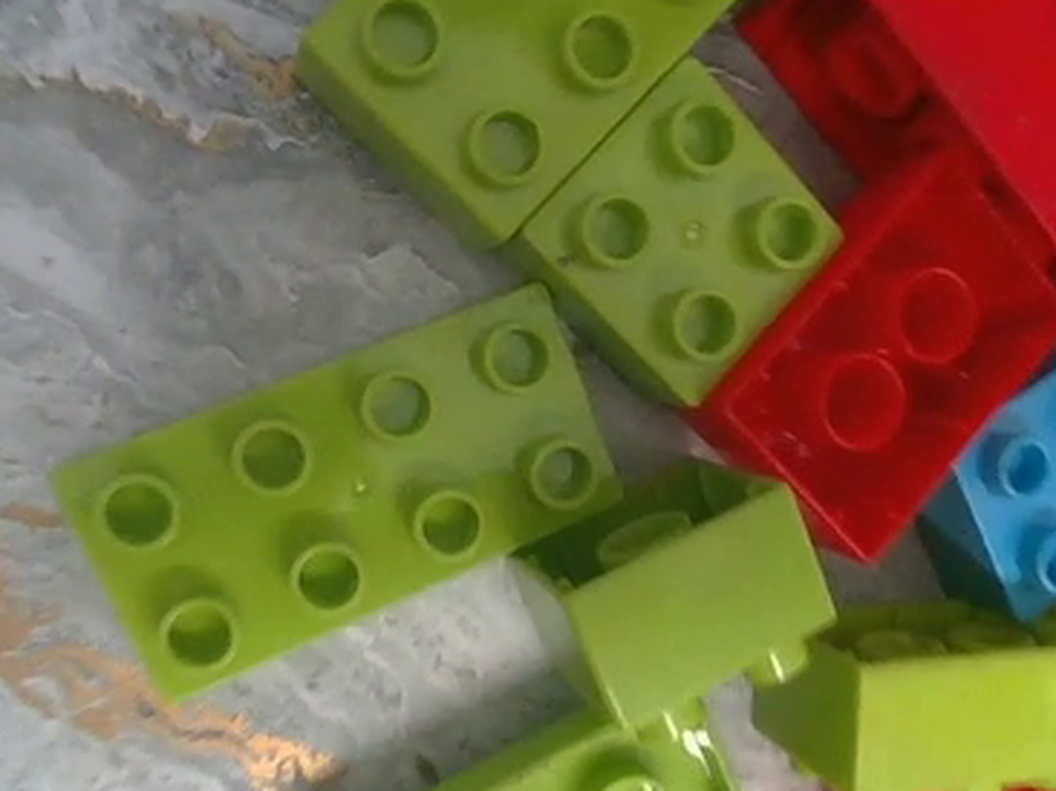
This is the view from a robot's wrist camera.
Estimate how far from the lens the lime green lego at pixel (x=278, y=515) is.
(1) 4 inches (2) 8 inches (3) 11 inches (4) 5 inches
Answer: 4
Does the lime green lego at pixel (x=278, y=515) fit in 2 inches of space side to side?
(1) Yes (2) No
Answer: 1
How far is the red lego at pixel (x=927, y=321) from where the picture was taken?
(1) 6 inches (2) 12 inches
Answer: 1
